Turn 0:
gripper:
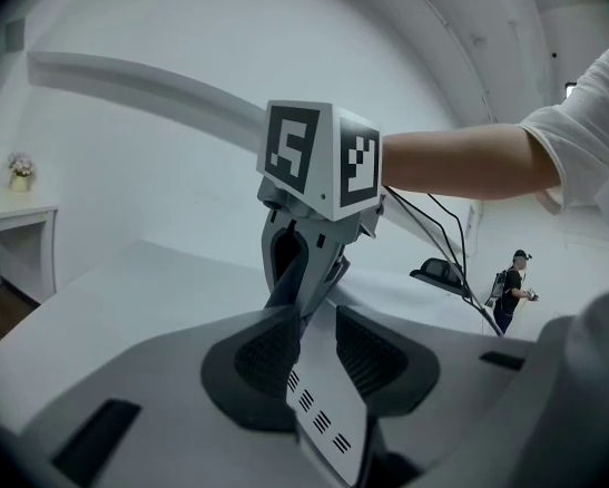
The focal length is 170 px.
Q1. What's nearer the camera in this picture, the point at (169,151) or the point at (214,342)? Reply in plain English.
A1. When the point at (169,151) and the point at (214,342) are compared by distance to the camera, the closer is the point at (214,342).

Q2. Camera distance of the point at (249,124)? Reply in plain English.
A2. The range from the camera to the point at (249,124) is 73.6 centimetres.

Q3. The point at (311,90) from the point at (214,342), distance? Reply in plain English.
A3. A straight line from the point at (311,90) to the point at (214,342) would be 102.1 centimetres long.

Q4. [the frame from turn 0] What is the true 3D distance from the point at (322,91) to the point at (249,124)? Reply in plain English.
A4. The direct distance between the point at (322,91) and the point at (249,124) works out to 42.8 centimetres.

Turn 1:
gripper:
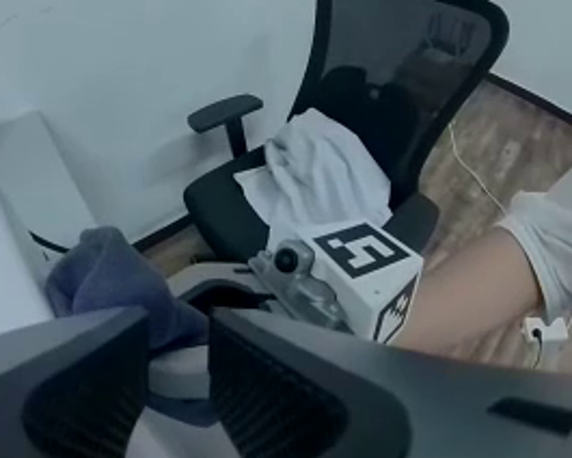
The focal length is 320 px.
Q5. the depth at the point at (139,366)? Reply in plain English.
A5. From where the picture was taken, the point at (139,366) is about 9.4 centimetres away.

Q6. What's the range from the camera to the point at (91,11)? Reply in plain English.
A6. Looking through the camera, the point at (91,11) is about 53.6 centimetres away.

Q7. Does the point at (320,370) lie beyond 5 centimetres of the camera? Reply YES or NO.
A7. YES

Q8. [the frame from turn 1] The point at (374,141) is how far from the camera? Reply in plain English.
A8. Seen from the camera, the point at (374,141) lies at a depth of 89.7 centimetres.

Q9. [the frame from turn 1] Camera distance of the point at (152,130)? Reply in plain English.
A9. The estimated depth of the point at (152,130) from the camera is 88.3 centimetres.

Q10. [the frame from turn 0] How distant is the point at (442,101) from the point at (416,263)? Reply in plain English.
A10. The distance of the point at (416,263) from the point at (442,101) is about 196.9 centimetres.

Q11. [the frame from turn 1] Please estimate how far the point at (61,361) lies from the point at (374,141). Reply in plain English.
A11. The Euclidean distance from the point at (61,361) to the point at (374,141) measures 92.5 centimetres.

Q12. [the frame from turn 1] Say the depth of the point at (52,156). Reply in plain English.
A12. The z-distance from the camera to the point at (52,156) is 51.1 centimetres.

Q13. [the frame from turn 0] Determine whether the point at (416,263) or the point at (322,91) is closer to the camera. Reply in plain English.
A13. The point at (416,263) and the point at (322,91) differ in depth, and the closer of them is the point at (322,91).

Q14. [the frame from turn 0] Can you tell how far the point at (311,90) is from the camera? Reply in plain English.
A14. By my estimate, the point at (311,90) is 66.4 centimetres from the camera.

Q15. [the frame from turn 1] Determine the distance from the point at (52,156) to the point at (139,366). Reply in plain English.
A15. The estimated distance from the point at (139,366) to the point at (52,156) is 60.4 centimetres.

